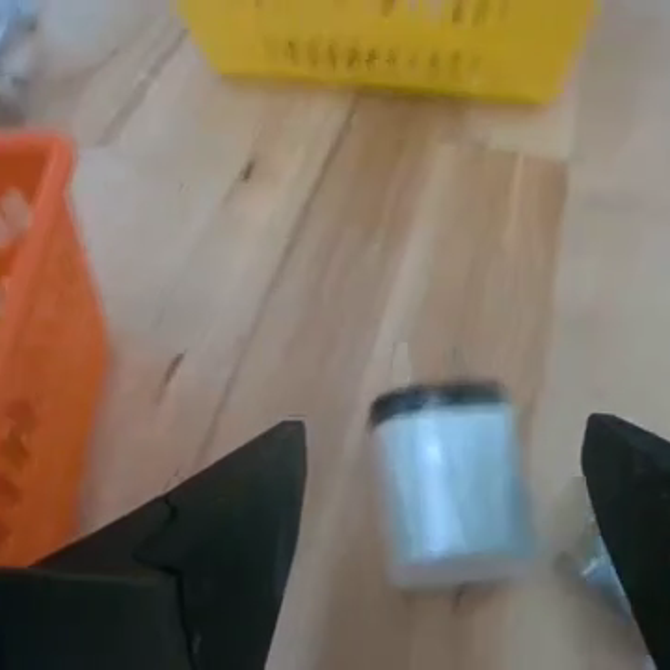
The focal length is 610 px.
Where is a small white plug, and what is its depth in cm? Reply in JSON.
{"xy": [445, 479], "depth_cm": 11.1}
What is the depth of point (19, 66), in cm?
23.5
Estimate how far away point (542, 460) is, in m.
0.144
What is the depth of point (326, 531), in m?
0.136
